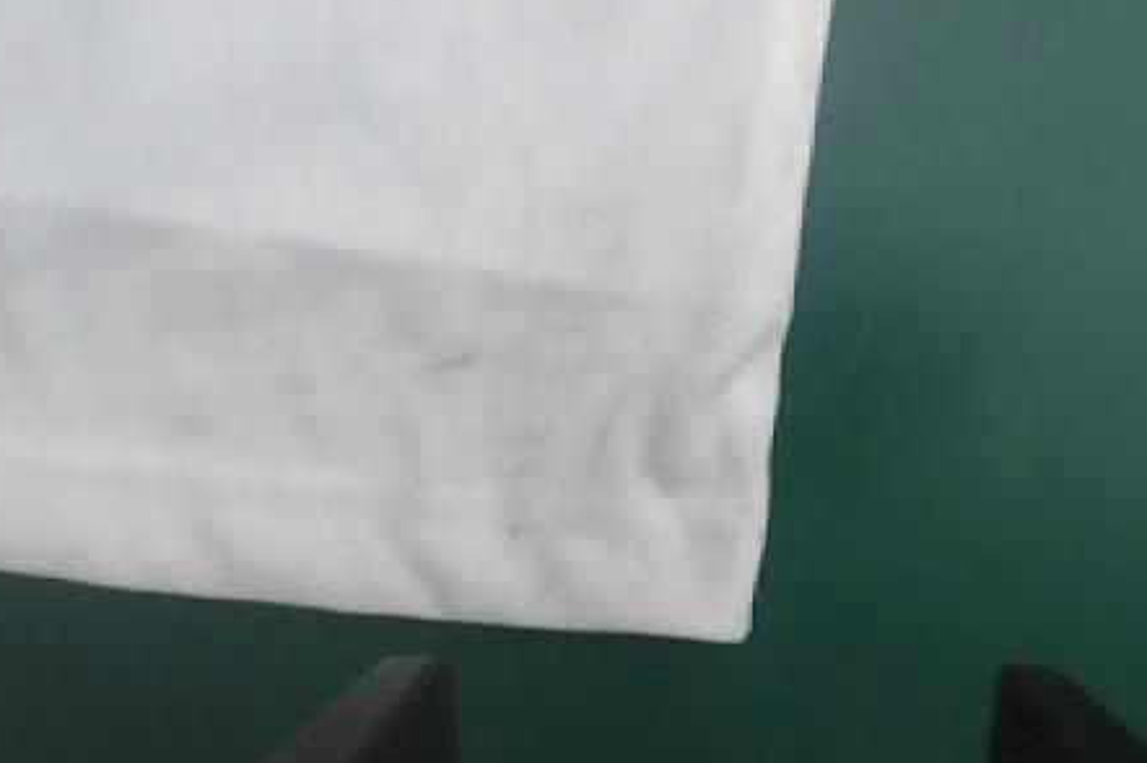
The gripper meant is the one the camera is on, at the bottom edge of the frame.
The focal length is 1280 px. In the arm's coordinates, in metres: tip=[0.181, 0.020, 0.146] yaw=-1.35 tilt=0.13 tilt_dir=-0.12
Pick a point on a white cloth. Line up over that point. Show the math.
White cloth: pixel (343, 203)
Where the gripper would land: (697, 518)
Error right in the picture ≈ -0.050 m
Error up in the picture ≈ 0.046 m
Picture right, in the arm's axes = (cos(yaw), sin(yaw)) = (cos(-1.35), sin(-1.35)) = (0.219, -0.976)
Picture up, in the arm's axes = (-sin(yaw), cos(yaw)) = (0.976, 0.219)
Move = error right * picture right + error up * picture up = -0.050 * (0.219, -0.976) + 0.046 * (0.976, 0.219) = (0.034, 0.059) m
Goal = tip + move = (0.181, 0.020) + (0.034, 0.059) = (0.215, 0.079) m
Length of the move = sqrt(0.034^2 + 0.059^2) = 0.068 m
Lined up already (within 0.02 m)? 0.068 >= 0.02, so no
